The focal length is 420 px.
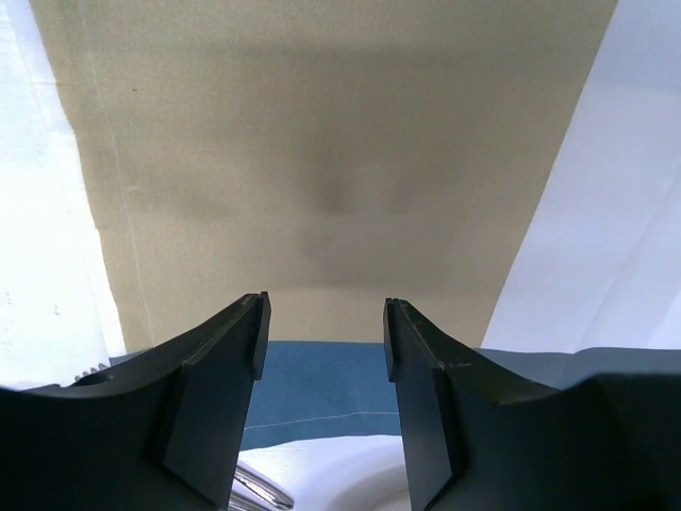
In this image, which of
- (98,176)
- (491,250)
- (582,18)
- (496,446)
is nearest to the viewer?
(496,446)

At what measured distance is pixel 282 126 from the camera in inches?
5.87

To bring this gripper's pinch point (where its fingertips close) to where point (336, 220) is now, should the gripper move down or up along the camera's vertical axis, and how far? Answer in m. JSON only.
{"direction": "up", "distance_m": 0.032}

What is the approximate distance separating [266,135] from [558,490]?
13.8cm

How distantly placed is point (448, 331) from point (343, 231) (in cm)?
8.2

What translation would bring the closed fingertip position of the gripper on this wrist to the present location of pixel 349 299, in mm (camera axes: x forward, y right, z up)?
(49, 10, -2)

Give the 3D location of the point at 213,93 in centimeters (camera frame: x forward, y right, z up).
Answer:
(14.1, -4.3, 5.7)

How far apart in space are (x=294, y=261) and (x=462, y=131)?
8.6 centimetres

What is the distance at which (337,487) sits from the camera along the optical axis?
30.8 centimetres

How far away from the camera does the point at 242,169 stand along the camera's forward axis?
15.8cm

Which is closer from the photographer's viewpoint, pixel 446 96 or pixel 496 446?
pixel 496 446

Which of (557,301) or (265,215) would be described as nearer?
(265,215)

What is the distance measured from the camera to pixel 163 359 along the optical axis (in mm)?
88

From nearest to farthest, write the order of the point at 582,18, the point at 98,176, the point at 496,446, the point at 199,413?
1. the point at 496,446
2. the point at 199,413
3. the point at 582,18
4. the point at 98,176

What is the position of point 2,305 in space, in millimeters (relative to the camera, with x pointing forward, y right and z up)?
(195, -160, -22)

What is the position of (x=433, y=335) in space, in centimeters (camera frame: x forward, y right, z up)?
(10.5, 2.3, -1.9)

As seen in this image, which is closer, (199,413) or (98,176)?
(199,413)

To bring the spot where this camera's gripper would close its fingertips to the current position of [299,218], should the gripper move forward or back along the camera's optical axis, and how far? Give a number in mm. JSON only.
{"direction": "forward", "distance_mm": 22}

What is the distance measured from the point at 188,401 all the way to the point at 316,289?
0.11 meters

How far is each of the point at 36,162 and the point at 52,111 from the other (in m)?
0.02

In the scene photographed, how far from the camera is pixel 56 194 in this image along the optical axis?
16.3 centimetres

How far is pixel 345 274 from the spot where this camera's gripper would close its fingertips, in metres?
0.04

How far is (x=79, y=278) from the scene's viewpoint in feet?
0.61

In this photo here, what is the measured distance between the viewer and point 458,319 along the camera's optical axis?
0.685ft

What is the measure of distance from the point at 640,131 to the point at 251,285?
0.543ft

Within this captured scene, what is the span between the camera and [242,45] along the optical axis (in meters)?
0.13

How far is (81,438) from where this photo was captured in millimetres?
51
